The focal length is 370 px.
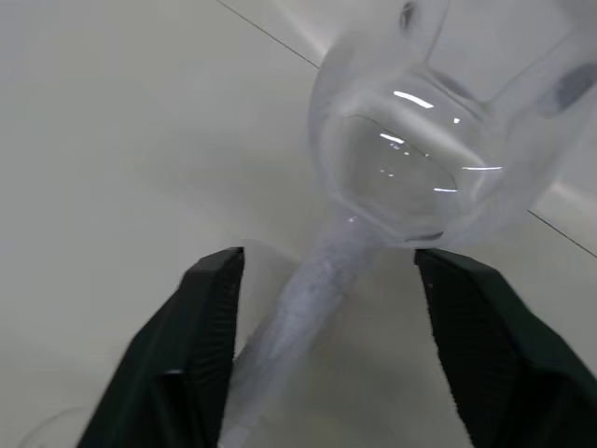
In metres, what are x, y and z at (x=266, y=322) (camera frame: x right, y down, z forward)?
(-0.007, 0.025, 0.093)

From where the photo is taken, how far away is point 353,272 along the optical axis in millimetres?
100

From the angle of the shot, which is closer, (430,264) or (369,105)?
(430,264)

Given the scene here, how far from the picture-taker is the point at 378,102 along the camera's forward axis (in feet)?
0.423

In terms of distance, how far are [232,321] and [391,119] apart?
8.7cm

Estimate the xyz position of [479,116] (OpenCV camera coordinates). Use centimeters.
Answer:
(6.5, -3.8, 12.9)

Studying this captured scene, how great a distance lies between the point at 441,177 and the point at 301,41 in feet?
0.258

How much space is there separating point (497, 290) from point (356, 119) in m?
0.078

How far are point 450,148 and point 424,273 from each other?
5.4 centimetres

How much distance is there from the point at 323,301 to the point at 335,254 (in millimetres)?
14

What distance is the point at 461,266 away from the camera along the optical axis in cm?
7.9

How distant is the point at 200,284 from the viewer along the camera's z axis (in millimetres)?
72

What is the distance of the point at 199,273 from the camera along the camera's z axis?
7.5 cm

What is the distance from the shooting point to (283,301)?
96 mm

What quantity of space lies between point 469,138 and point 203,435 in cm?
12.0

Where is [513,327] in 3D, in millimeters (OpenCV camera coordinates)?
(38, 18, 63)

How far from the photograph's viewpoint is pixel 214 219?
4.53 inches

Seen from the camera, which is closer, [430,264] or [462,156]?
[430,264]

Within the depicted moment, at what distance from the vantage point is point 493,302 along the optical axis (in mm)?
67

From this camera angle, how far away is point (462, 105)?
129 mm
